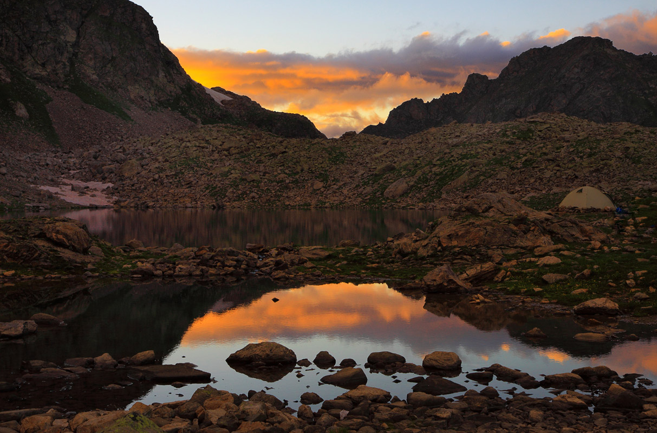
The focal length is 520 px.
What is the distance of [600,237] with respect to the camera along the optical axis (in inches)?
1438

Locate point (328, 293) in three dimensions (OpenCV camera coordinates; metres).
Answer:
(0.00, 4.45, 29.66)

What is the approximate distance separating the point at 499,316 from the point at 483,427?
1270 cm

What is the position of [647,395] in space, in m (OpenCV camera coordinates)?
(8.44, 4.73, 13.66)

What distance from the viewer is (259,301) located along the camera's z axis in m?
28.0

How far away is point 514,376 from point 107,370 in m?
12.6

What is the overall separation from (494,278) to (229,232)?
34632mm

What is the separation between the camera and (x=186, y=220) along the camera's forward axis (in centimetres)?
7507

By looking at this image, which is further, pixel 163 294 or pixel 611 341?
pixel 163 294

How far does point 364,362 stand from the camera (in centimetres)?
1750

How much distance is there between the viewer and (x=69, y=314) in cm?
2427

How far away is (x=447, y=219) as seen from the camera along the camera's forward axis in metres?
39.9

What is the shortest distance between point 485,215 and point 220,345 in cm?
2684

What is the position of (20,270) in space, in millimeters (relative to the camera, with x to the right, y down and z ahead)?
(-19062, 3322, 31965)

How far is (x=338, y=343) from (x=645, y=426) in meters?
10.7

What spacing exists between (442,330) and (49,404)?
14637 mm

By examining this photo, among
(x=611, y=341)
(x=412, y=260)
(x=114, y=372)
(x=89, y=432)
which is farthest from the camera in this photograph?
(x=412, y=260)

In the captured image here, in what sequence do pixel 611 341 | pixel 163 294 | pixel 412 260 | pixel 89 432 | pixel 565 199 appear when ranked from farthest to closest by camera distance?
pixel 565 199 > pixel 412 260 > pixel 163 294 > pixel 611 341 > pixel 89 432

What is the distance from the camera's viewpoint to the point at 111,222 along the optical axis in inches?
2722

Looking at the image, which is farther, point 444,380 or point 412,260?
point 412,260

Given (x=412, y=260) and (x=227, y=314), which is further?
(x=412, y=260)

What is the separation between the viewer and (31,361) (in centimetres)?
1655

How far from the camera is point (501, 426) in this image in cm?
1186
